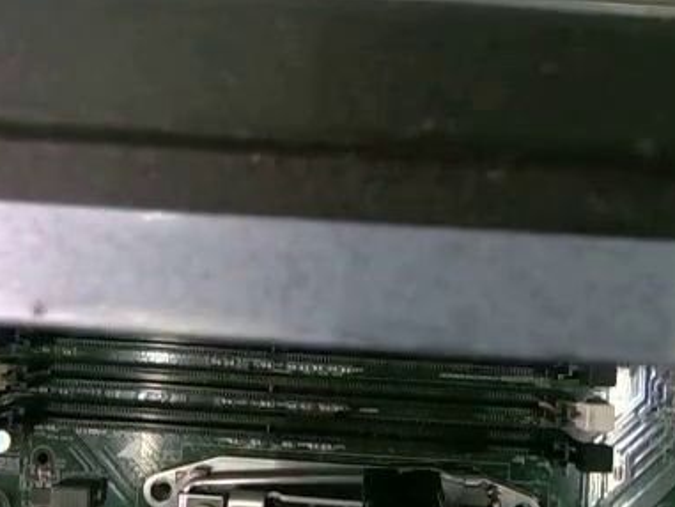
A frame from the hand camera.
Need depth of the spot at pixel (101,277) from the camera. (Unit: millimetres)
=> Around 38 millimetres.
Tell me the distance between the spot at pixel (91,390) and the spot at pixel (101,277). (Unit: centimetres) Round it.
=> Around 16 centimetres.
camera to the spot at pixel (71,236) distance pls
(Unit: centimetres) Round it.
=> Around 4 centimetres.
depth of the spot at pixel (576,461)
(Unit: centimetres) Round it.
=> Around 17 centimetres.
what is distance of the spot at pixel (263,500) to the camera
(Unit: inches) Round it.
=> Around 7 inches.
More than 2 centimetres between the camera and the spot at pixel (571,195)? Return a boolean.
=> True
